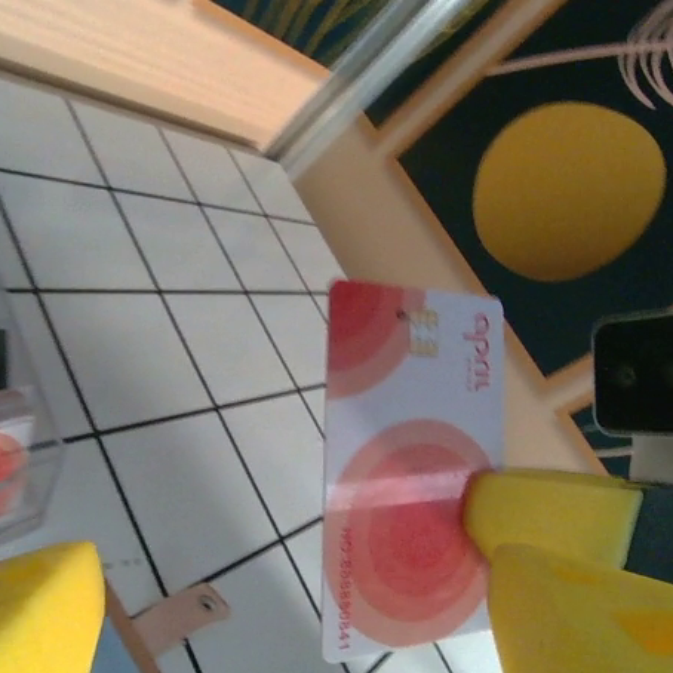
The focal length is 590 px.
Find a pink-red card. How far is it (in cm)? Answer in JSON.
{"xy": [414, 355], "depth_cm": 14.3}
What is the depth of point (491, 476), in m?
0.146
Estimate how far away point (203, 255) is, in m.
0.505
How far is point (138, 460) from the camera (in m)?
0.345
